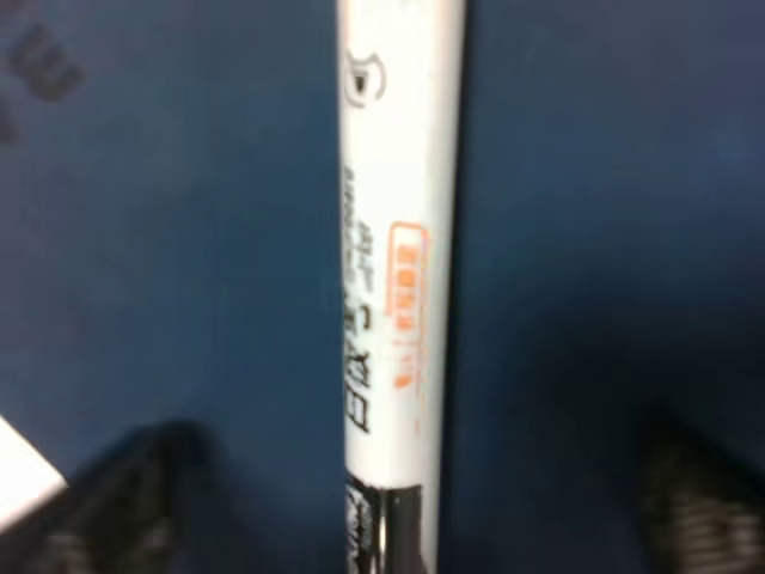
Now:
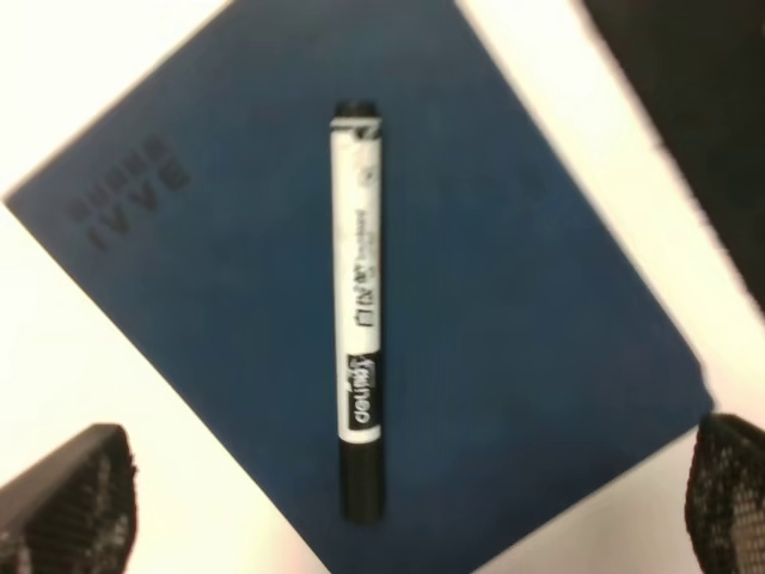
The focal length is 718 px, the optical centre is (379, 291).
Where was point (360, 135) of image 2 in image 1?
out of view
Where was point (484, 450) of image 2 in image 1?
out of view
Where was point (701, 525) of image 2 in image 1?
on the gripper
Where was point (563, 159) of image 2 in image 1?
out of view
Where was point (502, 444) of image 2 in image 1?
out of view
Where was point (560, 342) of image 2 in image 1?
out of view
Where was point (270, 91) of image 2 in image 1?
out of view
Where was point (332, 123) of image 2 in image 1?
out of view
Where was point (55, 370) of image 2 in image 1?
out of view
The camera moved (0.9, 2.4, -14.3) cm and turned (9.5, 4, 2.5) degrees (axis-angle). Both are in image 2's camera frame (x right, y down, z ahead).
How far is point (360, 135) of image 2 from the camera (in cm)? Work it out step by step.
In image 1: out of view, so can't triangulate
Depth by eye ≈ 23.2 cm
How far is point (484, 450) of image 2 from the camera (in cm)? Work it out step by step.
In image 1: out of view, so can't triangulate
Depth by eye ≈ 26.9 cm
